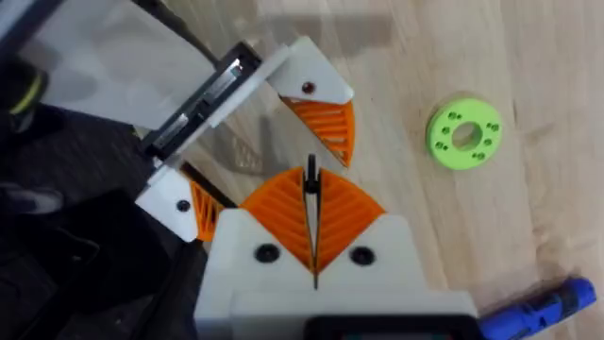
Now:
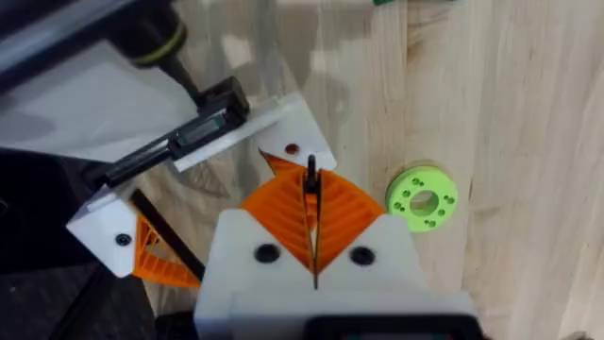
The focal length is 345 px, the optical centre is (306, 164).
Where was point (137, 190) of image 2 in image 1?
[184, 160]
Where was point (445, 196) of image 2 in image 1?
[488, 124]
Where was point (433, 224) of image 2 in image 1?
[482, 156]
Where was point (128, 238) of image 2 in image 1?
[187, 204]
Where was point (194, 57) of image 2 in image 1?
[212, 46]
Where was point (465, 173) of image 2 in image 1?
[505, 96]
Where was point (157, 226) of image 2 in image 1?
[209, 190]
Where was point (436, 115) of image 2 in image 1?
[458, 43]
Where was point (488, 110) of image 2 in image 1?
[513, 23]
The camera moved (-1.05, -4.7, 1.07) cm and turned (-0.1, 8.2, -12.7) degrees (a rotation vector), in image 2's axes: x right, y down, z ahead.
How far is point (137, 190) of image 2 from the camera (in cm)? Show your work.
In image 1: (184, 160)
Lens distortion: small
Without the rotation = (184, 160) rotated by (0.1, -8.2, 12.7) degrees = (130, 125)
Parallax in y = 125 - 190 = -65 px
Pixels from centre = 125 - 164 = -39 px
Depth = (focal length * move down - pixels from centre * move ahead) / parallax = (345 * (-4.7) - (-39) * 1.07) / (-65) = (-1621.5 - (-41.73)) / (-65) = -1579.77 / (-65) = 24.3 cm
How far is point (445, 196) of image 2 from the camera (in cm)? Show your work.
In image 1: (488, 124)
Lens distortion: small
Without the rotation = (488, 124) rotated by (0.1, -8.2, 12.7) degrees = (433, 159)
Parallax in y = 159 - 196 = -37 px
Pixels from centre = 159 - 164 = -5 px
Depth = (focal length * move down - pixels from centre * move ahead) / parallax = (345 * (-4.7) - (-5) * 1.07) / (-37) = (-1621.5 - (-5.35)) / (-37) = -1616.15 / (-37) = 43.7 cm
